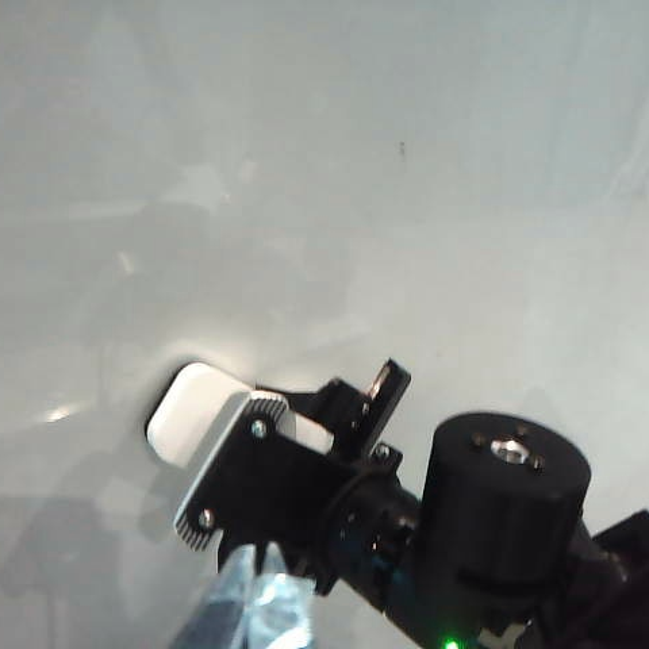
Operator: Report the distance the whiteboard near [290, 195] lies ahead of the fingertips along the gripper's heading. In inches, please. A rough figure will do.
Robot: Approx. 11 inches.
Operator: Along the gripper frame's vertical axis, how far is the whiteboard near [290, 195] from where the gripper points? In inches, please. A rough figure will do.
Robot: 1 inch down.
